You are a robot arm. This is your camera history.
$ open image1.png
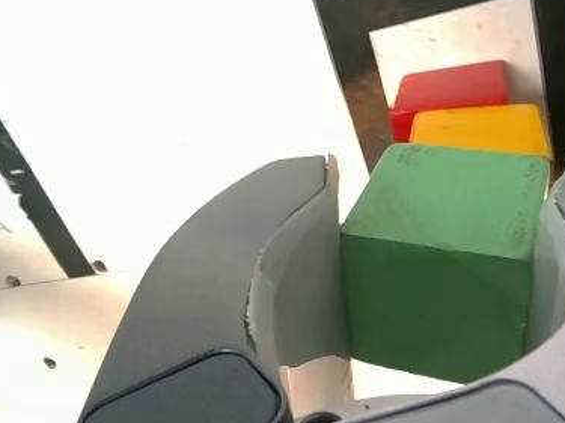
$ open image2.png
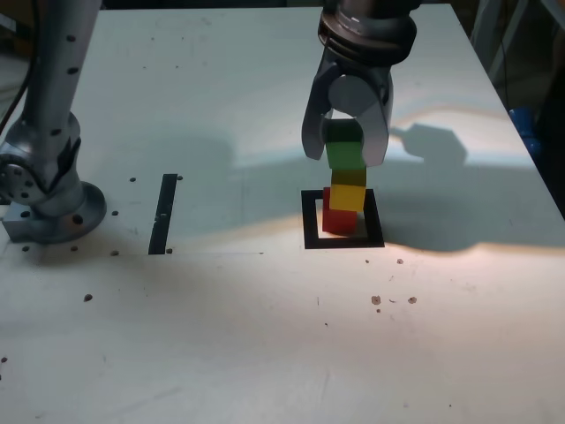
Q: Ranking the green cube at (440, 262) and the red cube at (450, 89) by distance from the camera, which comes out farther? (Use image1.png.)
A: red cube
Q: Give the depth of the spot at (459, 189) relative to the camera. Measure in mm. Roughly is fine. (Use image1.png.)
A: 124
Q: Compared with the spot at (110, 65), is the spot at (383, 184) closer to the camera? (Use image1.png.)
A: Yes.
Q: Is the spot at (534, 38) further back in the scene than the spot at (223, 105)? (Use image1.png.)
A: No.
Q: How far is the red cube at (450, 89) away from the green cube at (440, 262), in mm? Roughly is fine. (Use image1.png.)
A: 117
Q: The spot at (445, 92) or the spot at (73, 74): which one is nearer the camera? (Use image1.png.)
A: spot at (445, 92)
